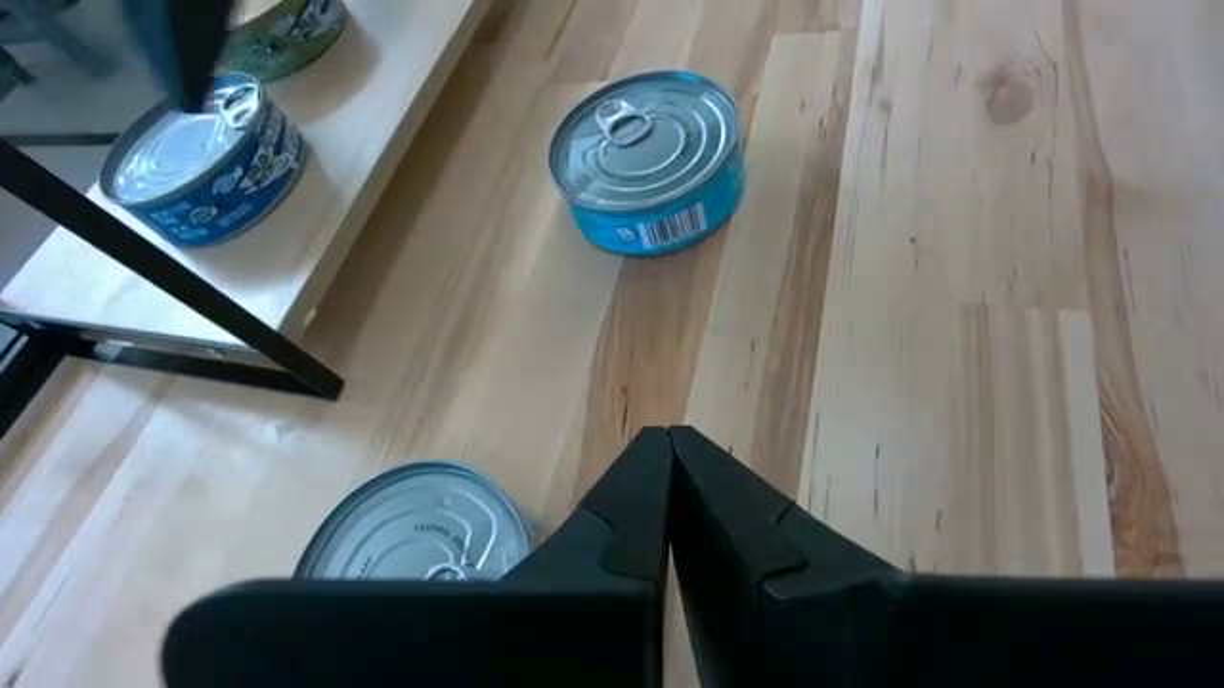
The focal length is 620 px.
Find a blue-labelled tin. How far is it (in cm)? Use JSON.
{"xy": [643, 151], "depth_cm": 26.5}
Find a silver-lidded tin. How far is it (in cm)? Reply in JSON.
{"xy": [427, 526], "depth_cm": 20.3}
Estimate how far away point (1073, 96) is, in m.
0.258
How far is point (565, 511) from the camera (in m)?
0.225
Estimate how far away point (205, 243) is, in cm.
28.9
